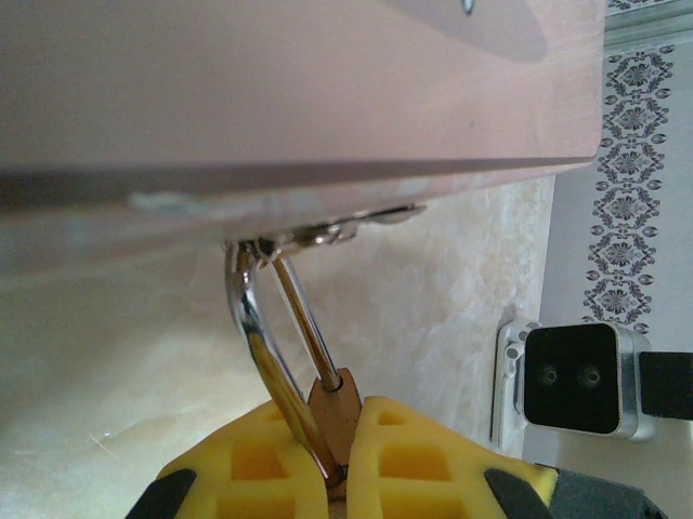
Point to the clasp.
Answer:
(325, 230)

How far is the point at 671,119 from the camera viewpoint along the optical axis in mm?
524

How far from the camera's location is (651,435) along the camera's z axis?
150mm

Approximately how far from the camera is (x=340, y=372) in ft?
0.318

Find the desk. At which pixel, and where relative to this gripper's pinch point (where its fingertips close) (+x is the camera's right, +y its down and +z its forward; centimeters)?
[422,315], offset (4.6, -0.5, 14.7)

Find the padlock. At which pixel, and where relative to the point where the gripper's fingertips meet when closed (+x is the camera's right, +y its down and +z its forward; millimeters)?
(339, 402), offset (-1, -6, -8)

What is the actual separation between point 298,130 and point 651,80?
682 mm

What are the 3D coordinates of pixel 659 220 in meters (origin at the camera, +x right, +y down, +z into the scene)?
(0.389, -0.052, 0.511)

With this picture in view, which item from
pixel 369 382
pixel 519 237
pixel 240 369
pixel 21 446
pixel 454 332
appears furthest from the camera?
pixel 519 237

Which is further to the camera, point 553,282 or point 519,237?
point 553,282

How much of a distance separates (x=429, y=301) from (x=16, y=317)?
19.9 centimetres

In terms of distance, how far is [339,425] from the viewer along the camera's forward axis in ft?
0.260

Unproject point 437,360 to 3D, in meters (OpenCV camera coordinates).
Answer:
(0.061, 0.060, 0.264)

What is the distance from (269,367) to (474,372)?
29.2 centimetres

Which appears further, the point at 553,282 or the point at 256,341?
the point at 553,282

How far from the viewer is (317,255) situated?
0.531 feet

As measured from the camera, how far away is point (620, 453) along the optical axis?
0.512 feet

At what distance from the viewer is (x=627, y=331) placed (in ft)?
0.530

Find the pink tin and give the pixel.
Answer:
[293, 97]

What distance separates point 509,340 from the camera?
1.180 feet

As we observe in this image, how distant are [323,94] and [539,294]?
0.503 m

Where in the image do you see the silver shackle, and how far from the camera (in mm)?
[255,324], 60 mm
